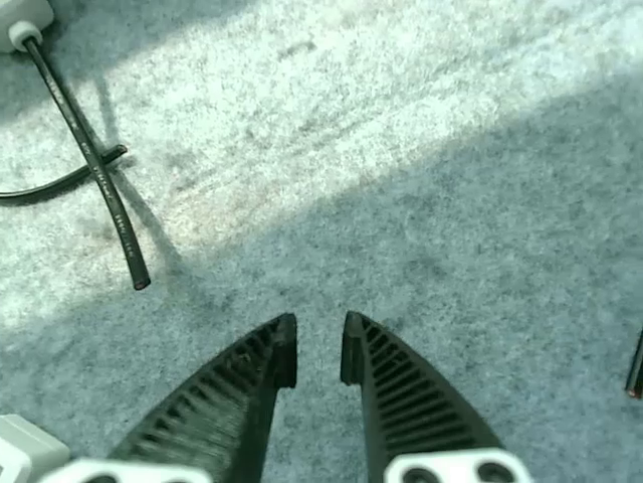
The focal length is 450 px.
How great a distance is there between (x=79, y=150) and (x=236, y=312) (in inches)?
3.63

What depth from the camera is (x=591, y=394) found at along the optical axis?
0.14m

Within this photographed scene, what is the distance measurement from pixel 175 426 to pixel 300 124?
119 millimetres

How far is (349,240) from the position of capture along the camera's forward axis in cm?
16.1

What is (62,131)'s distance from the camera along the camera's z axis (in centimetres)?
18.3

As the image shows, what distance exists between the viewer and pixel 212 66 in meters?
0.18

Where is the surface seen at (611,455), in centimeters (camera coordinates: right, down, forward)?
(8.5, 6.5, 13.8)

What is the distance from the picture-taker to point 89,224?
173 mm

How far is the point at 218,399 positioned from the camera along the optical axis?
9.1 centimetres

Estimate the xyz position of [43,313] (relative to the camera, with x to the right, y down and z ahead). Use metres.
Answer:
(-0.107, 0.026, 0.168)

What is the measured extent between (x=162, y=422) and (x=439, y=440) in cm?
5.2

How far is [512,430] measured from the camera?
0.469 ft

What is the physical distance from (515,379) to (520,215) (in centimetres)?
5.5

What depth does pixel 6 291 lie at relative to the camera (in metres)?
0.17

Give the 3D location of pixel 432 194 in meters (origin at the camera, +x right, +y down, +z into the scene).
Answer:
(0.035, -0.017, 0.161)

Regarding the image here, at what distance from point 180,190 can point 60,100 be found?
0.206 ft

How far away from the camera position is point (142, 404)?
157mm

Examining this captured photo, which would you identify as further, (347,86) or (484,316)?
(347,86)

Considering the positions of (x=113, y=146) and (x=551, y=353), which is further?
(x=113, y=146)

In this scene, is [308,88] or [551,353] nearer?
[551,353]

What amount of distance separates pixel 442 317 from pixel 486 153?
0.198ft
